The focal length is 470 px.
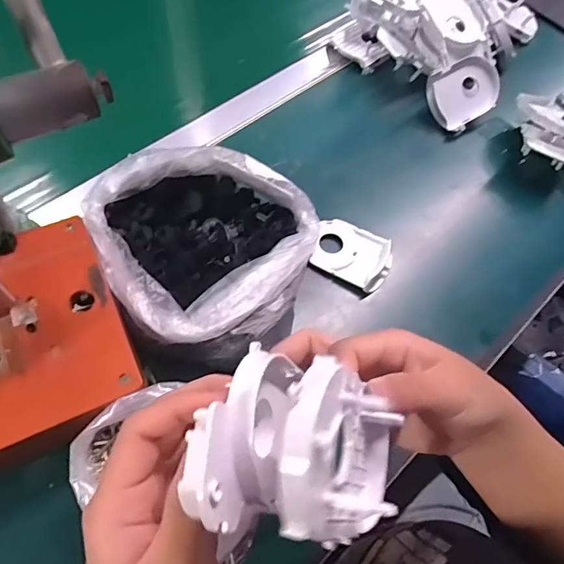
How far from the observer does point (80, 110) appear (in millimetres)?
220

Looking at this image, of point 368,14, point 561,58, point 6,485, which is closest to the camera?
point 6,485

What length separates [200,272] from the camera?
0.407 meters

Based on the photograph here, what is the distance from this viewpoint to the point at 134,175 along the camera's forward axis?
0.402m

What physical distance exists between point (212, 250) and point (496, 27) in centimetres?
43.2

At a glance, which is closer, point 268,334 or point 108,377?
point 108,377

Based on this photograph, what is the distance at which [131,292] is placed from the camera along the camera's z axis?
35.3 centimetres

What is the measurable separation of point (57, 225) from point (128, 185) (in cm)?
7.2

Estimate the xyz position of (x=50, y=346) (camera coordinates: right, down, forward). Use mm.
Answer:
(-156, 43, 316)

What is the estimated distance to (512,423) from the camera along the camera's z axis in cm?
26.9

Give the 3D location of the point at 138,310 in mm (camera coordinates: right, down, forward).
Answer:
(-107, 22, 350)

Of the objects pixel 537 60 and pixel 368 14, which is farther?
pixel 537 60

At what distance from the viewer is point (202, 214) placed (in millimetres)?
441

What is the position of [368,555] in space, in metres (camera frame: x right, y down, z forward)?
(0.064, 0.201, 0.345)

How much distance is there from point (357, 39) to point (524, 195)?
0.901 ft

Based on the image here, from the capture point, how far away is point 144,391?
1.009 ft

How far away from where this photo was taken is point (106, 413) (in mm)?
295

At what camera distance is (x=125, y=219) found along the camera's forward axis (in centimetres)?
41.7

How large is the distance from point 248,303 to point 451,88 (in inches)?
13.68

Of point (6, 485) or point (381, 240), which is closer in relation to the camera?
point (6, 485)

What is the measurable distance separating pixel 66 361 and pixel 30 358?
1.00 inches

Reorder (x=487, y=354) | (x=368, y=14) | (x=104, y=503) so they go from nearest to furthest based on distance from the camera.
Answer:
1. (x=104, y=503)
2. (x=487, y=354)
3. (x=368, y=14)

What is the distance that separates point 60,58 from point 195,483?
19.8 centimetres
